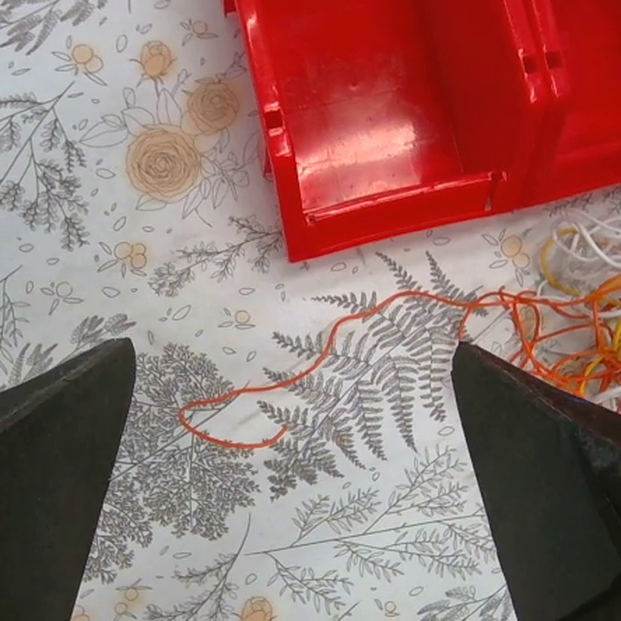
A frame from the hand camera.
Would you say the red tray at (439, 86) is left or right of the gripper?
Right
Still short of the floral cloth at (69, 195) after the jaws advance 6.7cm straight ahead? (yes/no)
Yes
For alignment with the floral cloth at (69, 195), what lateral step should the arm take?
Left: 0.121m
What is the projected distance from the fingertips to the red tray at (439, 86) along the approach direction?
Approximately 0.201m
